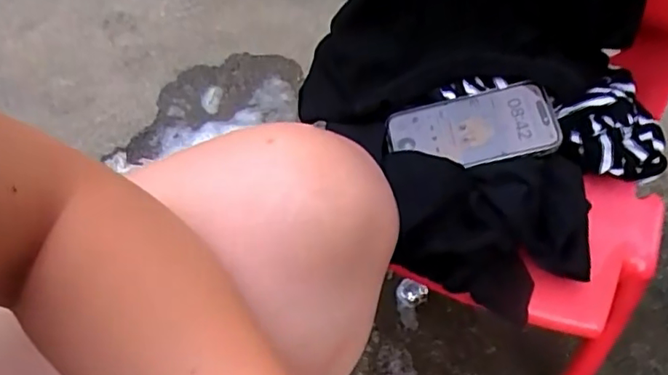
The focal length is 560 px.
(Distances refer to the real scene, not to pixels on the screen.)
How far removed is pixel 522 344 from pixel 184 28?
797mm

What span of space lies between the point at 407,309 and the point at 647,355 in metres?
0.31

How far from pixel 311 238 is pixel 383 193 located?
6.8cm

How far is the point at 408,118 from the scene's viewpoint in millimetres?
531

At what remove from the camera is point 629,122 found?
19.22 inches

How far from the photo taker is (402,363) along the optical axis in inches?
28.01

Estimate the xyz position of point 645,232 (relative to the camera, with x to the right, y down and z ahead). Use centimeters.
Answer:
(28.2, 4.0, 50.9)

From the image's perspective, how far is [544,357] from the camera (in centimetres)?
69.8

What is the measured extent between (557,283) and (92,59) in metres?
0.84

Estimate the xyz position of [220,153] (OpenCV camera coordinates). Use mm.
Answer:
(-65, -19, 323)

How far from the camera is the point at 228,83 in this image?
993 mm

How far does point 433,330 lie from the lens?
29.04 inches

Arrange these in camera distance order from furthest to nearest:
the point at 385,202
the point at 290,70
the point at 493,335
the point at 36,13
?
1. the point at 36,13
2. the point at 290,70
3. the point at 493,335
4. the point at 385,202

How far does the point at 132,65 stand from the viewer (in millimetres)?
992

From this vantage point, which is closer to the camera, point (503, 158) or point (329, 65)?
point (503, 158)

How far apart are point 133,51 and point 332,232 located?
2.736 ft

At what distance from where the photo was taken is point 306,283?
30.4 cm

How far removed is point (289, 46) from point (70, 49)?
406 mm

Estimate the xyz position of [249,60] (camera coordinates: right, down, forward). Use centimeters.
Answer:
(-15.1, -22.7, 100.7)

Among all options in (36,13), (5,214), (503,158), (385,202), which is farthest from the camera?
(36,13)

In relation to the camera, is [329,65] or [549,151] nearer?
[549,151]

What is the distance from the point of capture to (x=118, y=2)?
3.513 feet

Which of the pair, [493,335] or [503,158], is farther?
[493,335]
